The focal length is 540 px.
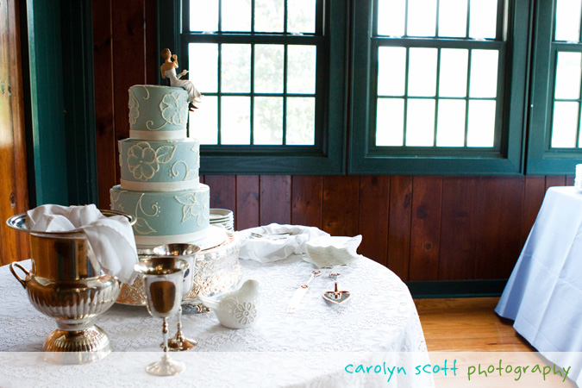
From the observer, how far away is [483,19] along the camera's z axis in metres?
2.92

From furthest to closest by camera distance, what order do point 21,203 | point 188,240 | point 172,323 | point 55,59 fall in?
point 55,59 > point 21,203 > point 188,240 > point 172,323

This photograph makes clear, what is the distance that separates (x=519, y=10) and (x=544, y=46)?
24 cm

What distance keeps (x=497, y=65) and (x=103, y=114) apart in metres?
2.08

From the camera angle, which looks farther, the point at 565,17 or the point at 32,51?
the point at 565,17

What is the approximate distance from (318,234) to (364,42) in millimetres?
1431

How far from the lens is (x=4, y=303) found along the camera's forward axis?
1204mm

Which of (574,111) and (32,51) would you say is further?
(574,111)

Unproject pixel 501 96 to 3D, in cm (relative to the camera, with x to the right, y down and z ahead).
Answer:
(114, -53, 295)

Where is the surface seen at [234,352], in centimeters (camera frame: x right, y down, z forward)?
(-10, 28, 97)

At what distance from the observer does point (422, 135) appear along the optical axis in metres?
2.96

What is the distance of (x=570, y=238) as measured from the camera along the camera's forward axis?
2.40 m

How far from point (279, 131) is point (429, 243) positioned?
102 centimetres

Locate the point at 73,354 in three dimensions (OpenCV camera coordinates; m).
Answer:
(-0.37, 0.27, 0.92)

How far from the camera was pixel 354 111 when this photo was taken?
2.84 meters

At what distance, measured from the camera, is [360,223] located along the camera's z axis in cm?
294

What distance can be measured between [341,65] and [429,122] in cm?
58

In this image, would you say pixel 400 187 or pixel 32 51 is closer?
pixel 32 51

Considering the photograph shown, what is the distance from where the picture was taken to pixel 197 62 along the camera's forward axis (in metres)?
2.81

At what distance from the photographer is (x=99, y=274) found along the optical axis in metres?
0.93

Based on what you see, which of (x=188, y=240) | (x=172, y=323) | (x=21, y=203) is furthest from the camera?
(x=21, y=203)

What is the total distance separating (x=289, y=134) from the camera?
289 centimetres

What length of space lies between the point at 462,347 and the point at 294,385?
6.06 feet
